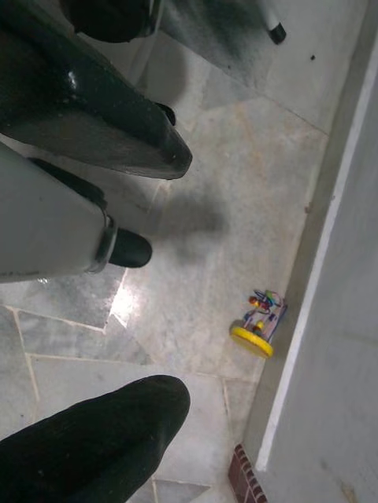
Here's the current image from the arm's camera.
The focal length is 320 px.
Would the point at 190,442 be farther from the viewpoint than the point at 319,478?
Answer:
yes
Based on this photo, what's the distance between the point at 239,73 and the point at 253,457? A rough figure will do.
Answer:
76 centimeters
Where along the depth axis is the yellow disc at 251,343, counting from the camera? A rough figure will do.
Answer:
57 centimeters
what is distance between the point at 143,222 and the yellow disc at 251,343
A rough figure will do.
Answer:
31 centimeters
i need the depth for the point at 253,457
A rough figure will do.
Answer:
57 centimeters
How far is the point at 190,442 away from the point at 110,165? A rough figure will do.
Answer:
66 centimeters
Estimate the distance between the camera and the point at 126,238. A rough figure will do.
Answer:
61 centimeters
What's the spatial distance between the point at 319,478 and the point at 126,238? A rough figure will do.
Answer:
48 centimeters
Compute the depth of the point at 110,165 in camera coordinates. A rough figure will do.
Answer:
9 centimeters
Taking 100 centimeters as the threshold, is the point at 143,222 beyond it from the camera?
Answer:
no
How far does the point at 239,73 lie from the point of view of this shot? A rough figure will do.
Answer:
68 centimeters
